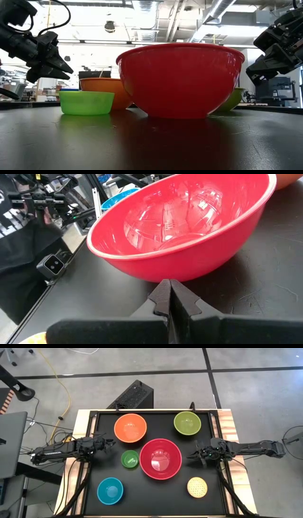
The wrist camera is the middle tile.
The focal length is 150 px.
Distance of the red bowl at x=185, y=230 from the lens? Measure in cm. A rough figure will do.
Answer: 31 cm
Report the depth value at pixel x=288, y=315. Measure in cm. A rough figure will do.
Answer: 16 cm
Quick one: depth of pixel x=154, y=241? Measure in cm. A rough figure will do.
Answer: 31 cm
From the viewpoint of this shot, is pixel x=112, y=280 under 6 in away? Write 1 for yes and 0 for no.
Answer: 0
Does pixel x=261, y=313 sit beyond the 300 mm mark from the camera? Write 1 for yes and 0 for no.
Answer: 0
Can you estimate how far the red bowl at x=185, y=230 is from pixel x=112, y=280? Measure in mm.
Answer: 173 mm
